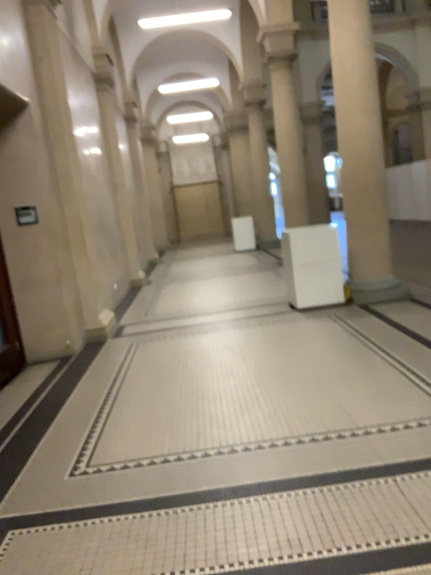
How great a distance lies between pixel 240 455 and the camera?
2.78 m

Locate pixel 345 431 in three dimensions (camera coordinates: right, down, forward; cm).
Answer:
(76, 86, 288)

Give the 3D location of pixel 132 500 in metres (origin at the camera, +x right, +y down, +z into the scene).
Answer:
(-0.43, 1.10, 2.48)

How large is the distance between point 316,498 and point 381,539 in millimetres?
369

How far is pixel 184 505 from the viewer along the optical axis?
7.82 ft

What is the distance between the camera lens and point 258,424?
3133 millimetres

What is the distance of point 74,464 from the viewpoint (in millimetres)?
2928

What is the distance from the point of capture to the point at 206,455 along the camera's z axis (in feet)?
9.28

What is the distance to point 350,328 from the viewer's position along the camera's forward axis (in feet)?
16.4

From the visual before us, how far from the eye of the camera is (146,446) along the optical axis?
3043 millimetres

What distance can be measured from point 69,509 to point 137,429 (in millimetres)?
884

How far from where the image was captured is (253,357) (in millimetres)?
4488

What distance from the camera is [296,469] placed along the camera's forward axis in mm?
2553

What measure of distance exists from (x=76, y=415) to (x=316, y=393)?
5.90ft

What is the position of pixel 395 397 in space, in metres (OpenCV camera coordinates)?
(1.19, 0.74, 3.24)

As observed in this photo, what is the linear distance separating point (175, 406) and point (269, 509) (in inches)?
57.8
